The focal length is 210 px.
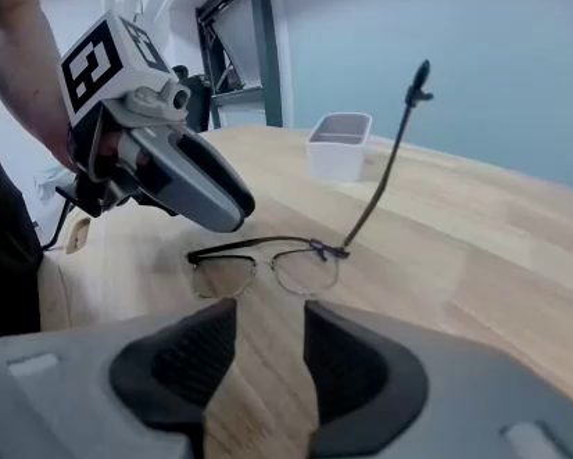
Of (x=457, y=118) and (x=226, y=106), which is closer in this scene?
(x=457, y=118)

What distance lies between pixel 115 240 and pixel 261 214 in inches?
7.96

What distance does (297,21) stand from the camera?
82.8cm

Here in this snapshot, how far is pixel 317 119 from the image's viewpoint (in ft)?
3.66

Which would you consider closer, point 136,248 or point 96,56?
point 96,56

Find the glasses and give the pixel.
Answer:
(301, 265)

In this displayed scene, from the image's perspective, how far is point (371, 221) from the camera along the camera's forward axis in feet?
0.77

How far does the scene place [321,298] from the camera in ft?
0.53

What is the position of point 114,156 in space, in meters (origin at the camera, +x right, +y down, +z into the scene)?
(-0.129, -0.052, 0.120)

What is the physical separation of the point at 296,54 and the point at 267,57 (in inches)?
7.12

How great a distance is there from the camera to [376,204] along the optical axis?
261mm

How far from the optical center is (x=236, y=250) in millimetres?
212

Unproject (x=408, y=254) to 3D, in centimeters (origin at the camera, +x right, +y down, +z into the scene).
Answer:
(11.6, 2.6, 18.9)

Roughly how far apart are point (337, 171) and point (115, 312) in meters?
0.33

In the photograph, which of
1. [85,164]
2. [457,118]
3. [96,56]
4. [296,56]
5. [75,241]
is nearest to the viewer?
[96,56]

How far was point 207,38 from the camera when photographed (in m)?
1.38

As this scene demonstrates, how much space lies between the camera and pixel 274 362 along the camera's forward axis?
12.3 cm

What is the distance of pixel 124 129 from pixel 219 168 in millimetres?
87
